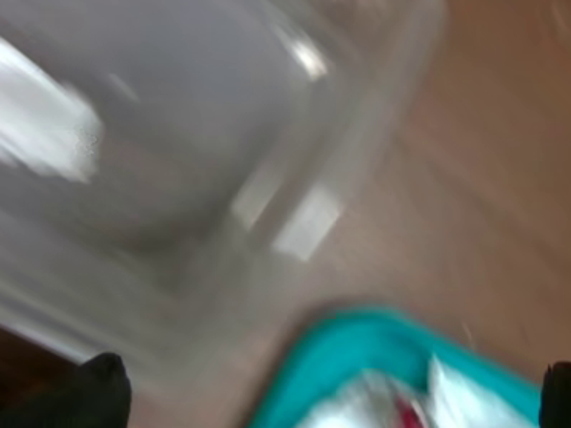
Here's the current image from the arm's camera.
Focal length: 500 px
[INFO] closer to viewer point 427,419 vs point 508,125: point 427,419
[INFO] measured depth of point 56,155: 25.7 cm
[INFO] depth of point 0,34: 25.3 cm
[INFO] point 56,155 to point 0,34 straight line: 6.3 cm
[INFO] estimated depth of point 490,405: 28.9 cm
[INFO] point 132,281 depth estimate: 26.6 cm
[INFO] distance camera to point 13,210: 25.4 cm
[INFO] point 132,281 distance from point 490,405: 21.7 cm
